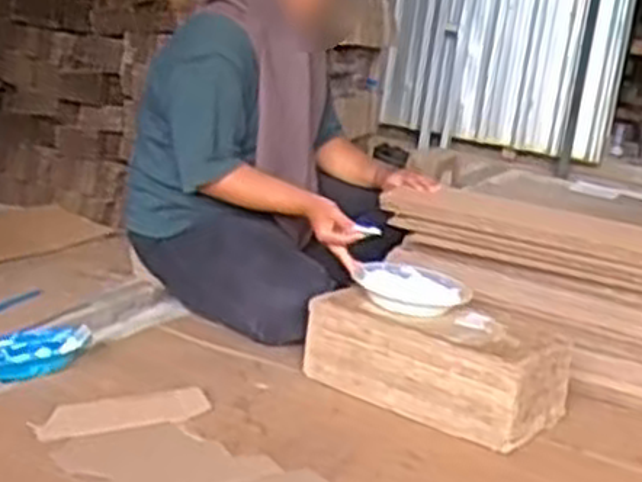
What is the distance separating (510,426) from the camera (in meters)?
1.578

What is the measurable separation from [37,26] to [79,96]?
0.190 metres

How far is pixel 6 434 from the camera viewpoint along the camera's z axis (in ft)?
4.668

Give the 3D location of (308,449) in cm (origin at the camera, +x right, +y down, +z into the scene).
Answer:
(-1.8, 30.1, 152.3)

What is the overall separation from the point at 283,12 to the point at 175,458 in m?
0.943

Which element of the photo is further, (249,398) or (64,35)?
(64,35)

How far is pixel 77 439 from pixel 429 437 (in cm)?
53.1

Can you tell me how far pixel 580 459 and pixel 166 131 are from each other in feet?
3.040

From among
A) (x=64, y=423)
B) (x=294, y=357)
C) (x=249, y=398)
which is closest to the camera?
(x=64, y=423)

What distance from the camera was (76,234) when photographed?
2.368 metres

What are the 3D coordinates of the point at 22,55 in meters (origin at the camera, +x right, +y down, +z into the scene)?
(-0.713, -0.443, 2.478)

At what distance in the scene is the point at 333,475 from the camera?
1469mm

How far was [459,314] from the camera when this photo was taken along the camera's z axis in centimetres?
170.7

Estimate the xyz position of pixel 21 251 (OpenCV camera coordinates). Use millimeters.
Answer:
(-627, 22, 2186)

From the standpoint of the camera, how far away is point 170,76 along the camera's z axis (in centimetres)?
191.8

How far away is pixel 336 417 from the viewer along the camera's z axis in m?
1.648

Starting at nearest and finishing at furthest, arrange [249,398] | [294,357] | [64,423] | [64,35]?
1. [64,423]
2. [249,398]
3. [294,357]
4. [64,35]

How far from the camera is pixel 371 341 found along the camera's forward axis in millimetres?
1678

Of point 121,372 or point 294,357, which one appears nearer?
point 121,372

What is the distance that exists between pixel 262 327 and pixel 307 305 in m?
0.116

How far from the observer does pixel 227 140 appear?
1858mm

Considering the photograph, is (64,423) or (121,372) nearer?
(64,423)

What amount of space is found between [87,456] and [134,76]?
1207 millimetres
